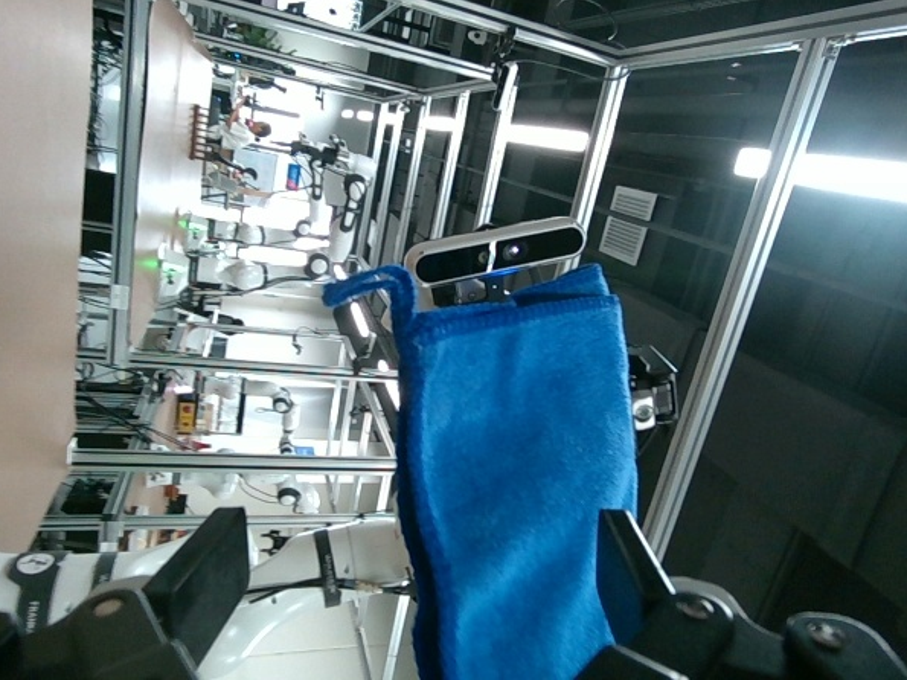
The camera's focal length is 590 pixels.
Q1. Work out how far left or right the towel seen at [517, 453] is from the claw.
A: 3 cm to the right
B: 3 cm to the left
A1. A: 3 cm to the right

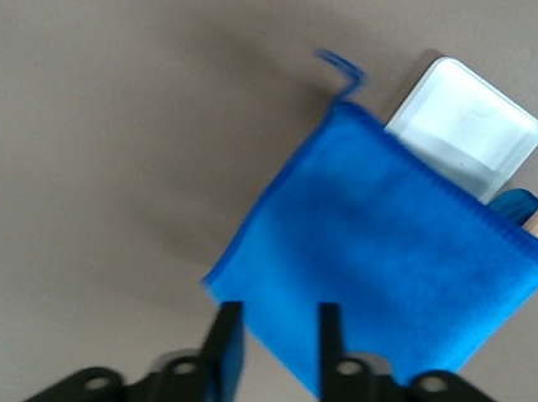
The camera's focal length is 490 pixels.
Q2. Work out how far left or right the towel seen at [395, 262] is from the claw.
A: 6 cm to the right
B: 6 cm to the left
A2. A: 6 cm to the right

